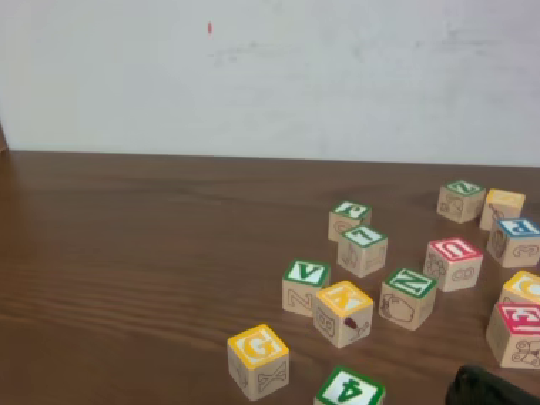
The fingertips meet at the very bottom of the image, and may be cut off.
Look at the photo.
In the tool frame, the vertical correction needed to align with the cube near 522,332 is 11 centimeters down.
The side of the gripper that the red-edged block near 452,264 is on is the right.
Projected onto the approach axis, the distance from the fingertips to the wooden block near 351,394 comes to 12 centimeters.
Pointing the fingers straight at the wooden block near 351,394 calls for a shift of 7 centimeters to the right and 12 centimeters down.
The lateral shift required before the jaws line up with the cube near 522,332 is 19 centimeters to the right.
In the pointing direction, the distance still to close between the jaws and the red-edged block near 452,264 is 23 centimeters.
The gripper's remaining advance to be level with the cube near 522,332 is 16 centimeters.
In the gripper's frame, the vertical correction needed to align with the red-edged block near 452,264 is 11 centimeters down.
